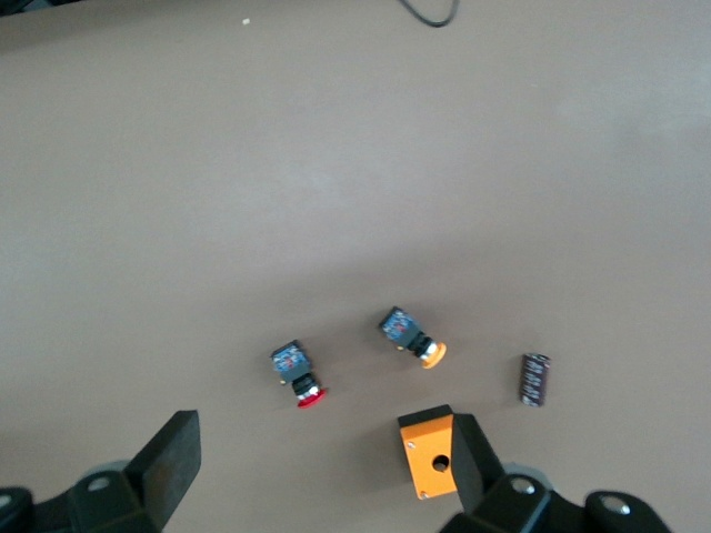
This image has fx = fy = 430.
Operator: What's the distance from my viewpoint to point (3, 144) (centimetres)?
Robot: That's 50.2 cm.
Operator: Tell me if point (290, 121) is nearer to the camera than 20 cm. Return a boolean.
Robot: False
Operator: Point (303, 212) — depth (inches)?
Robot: Approximately 20.7 in.
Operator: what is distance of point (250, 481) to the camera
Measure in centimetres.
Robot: The depth is 56.2 cm.
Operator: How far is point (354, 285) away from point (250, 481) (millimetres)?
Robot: Roughly 294 mm in a straight line.
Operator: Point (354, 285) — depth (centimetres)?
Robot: About 54.0 cm.
